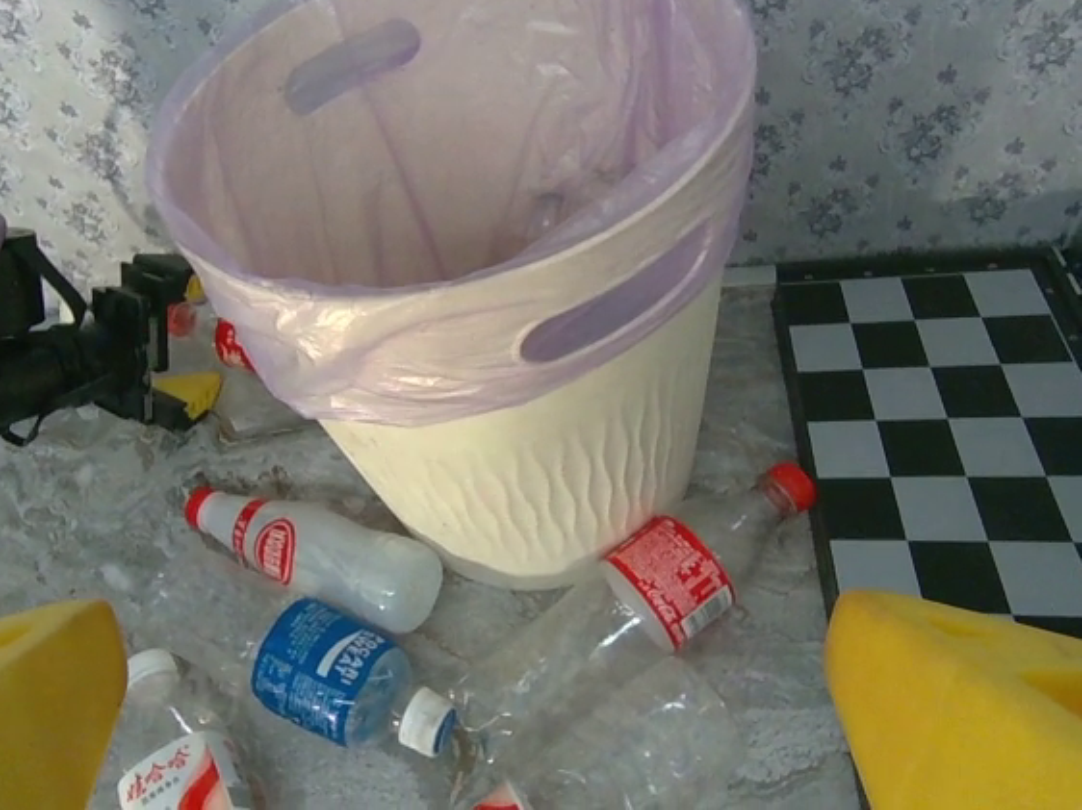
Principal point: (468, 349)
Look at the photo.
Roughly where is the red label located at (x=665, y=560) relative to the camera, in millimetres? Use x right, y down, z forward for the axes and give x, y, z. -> (108, 116, 412)
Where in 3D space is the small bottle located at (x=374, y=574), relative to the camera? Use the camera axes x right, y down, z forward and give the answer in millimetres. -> (-56, 134, 447)
